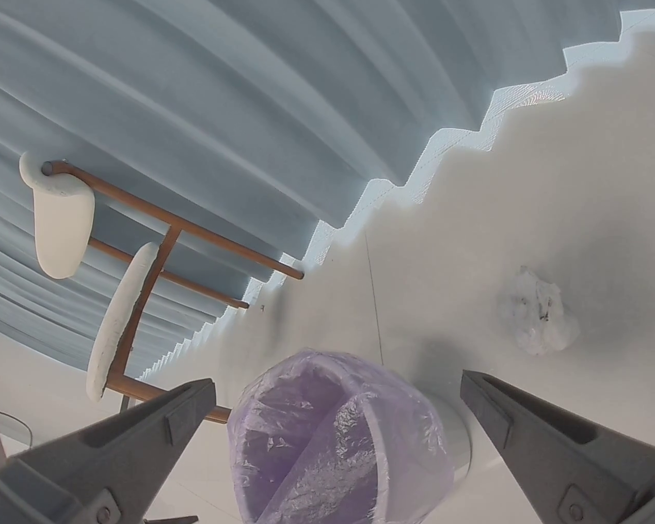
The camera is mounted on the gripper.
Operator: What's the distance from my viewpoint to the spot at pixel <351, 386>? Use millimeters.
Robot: The range from the camera to the spot at pixel <351, 386> is 216 mm.
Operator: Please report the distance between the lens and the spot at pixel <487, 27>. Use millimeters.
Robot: The camera depth at the spot at pixel <487, 27> is 359 mm.
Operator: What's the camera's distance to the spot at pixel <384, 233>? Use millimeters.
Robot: The spot at pixel <384, 233> is at a depth of 639 mm.
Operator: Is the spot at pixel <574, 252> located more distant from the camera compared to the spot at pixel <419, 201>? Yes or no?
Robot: No.
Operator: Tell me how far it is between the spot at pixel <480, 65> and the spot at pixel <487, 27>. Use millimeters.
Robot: In the real scene, the spot at pixel <480, 65> and the spot at pixel <487, 27> are separated by 89 mm, point to point.
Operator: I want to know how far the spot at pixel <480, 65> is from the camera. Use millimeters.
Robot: Relative to the camera, the spot at pixel <480, 65> sits at a depth of 440 mm.
